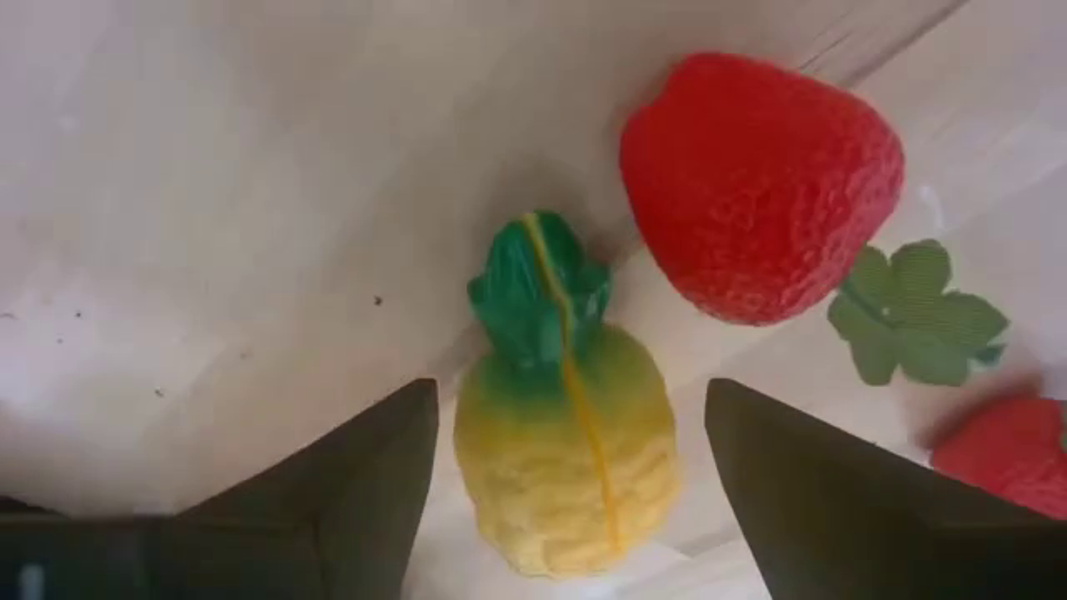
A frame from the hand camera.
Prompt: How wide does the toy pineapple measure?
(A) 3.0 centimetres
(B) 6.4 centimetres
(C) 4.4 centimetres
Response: (C)

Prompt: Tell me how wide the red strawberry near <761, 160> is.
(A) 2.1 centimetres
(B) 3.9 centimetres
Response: (B)

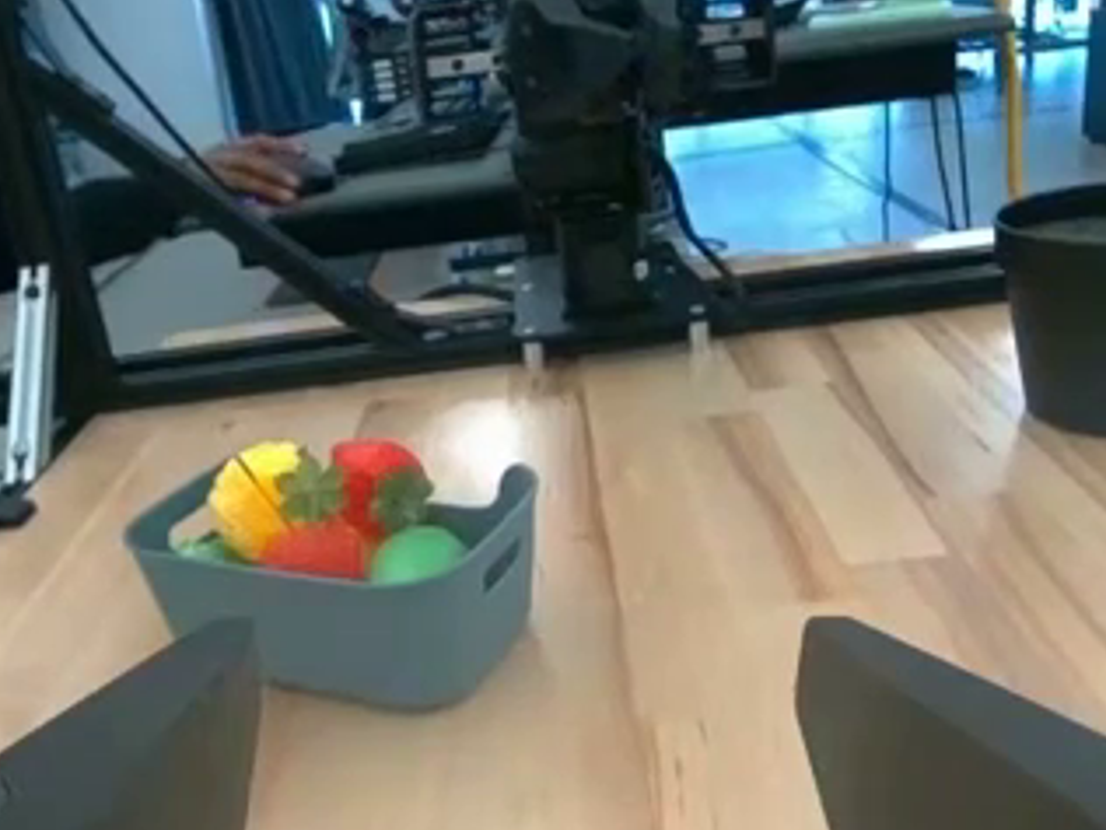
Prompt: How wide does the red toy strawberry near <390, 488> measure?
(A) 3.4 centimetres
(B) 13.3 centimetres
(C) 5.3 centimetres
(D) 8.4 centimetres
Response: (A)

